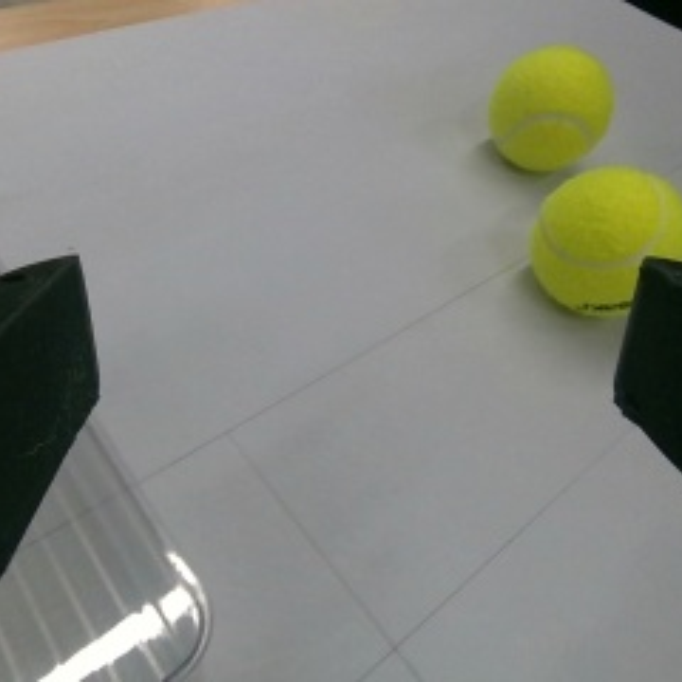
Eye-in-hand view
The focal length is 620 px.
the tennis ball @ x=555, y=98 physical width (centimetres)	6
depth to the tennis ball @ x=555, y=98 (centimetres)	32
